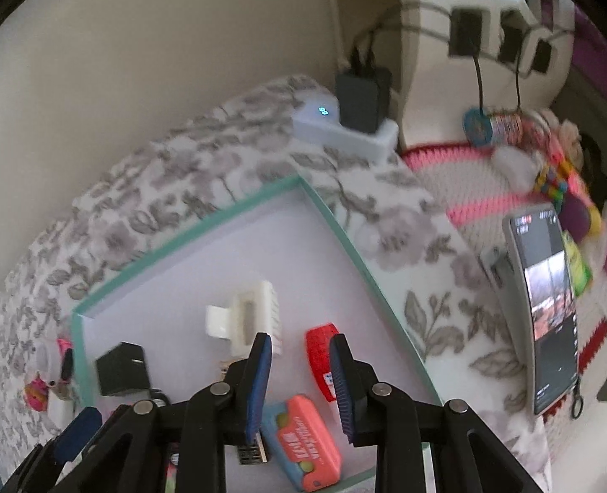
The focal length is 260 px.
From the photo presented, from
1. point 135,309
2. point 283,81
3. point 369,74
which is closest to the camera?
point 369,74

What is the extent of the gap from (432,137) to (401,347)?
0.24m

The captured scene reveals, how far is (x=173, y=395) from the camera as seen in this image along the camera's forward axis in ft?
0.56

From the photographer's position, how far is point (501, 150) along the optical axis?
236 millimetres

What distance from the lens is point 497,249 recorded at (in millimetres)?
186

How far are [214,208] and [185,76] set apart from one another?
292 mm

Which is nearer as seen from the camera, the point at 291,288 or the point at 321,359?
the point at 321,359

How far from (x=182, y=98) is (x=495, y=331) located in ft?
1.77

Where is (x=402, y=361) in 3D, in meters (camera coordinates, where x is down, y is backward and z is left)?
(0.080, -0.160, -0.071)

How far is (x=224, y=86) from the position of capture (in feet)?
1.27

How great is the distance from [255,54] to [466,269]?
1.498 feet

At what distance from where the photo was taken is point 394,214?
22.3 centimetres

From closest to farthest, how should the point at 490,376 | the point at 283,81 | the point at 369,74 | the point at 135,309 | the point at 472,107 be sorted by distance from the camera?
the point at 490,376
the point at 369,74
the point at 135,309
the point at 472,107
the point at 283,81

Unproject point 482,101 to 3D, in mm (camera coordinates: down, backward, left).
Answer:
(-175, -211, -206)

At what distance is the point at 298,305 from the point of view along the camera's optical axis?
194 mm

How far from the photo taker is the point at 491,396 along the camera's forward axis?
0.14 m

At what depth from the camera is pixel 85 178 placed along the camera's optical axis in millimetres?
367

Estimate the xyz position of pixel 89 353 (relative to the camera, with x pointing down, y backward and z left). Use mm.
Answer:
(109, -190, 235)

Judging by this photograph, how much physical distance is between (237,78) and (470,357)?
1.688ft

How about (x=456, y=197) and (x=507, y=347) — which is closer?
(x=507, y=347)

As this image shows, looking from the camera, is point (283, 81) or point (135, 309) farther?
point (283, 81)

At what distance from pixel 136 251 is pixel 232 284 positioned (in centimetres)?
14.4

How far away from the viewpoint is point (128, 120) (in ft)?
1.14
